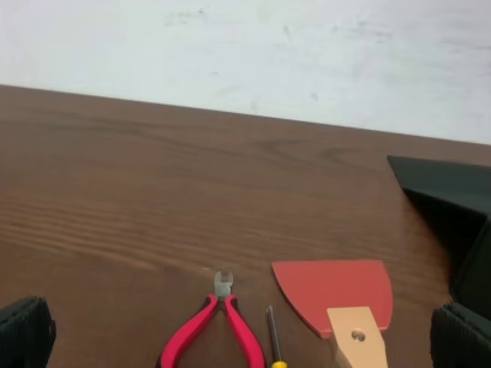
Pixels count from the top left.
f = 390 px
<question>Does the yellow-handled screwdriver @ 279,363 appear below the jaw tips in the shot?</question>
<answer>Yes.</answer>
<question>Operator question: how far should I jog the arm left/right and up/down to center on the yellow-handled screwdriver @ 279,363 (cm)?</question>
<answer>Roughly 2.3 centimetres to the right and 14.6 centimetres down.</answer>
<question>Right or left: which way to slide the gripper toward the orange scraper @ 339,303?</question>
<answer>I'd say right.</answer>
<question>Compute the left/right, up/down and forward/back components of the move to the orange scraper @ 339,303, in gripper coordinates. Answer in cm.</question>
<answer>The hand-frame displacement from the fingertips to the orange scraper @ 339,303 is 7.3 centimetres to the right, 14.1 centimetres down and 15.7 centimetres forward.</answer>
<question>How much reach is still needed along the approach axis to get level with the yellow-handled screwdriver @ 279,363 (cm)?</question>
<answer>Roughly 10.6 centimetres.</answer>
